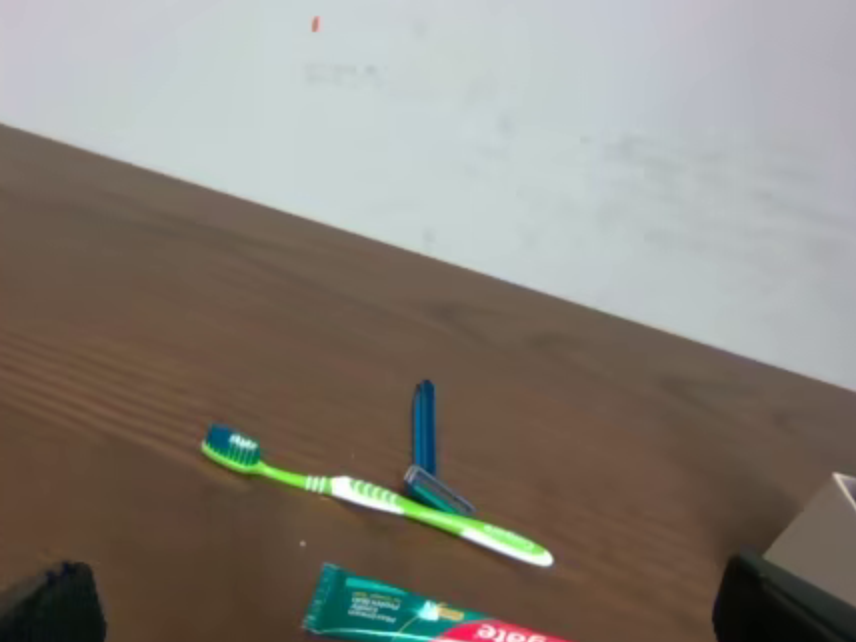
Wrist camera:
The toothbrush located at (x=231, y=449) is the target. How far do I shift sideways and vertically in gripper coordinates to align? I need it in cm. Left by 8.1cm, then down by 11.2cm
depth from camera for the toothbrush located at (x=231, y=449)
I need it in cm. Roughly 32.9cm
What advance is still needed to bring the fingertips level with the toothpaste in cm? Roughly 12.5cm
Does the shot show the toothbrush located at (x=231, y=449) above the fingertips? Yes
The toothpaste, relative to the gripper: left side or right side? Left
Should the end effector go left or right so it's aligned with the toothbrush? Left
